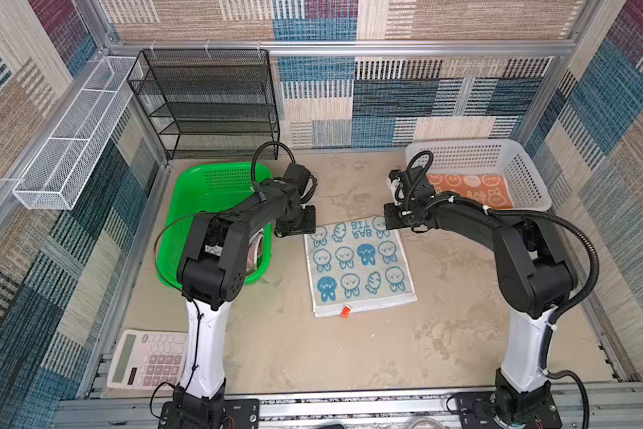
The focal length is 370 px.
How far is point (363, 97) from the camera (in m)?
1.116
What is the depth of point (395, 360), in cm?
82.4
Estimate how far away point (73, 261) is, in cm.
82.1
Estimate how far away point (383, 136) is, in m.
1.237
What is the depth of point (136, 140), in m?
1.115
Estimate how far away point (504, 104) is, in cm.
114.5
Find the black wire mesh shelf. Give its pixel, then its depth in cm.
(206, 103), 111.6 cm
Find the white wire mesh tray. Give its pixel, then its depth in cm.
(58, 174), 71.9 cm
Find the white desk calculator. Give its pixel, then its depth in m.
(142, 359), 0.809 m
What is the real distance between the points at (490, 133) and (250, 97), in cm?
79.2
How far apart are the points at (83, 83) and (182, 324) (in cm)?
60.7
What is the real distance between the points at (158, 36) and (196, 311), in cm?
72.0
